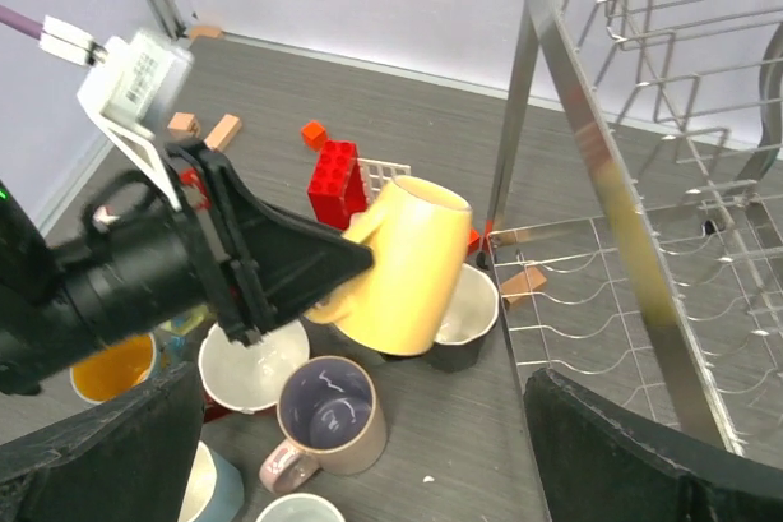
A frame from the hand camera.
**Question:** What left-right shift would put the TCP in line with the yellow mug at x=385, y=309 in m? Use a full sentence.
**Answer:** The horizontal offset in the image from the tool tip to the yellow mug at x=385, y=309 is 0.012 metres to the right.

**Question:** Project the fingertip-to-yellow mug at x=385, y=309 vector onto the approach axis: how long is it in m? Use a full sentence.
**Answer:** The remaining forward travel before the fingers are even with the yellow mug at x=385, y=309 is 0.151 metres.

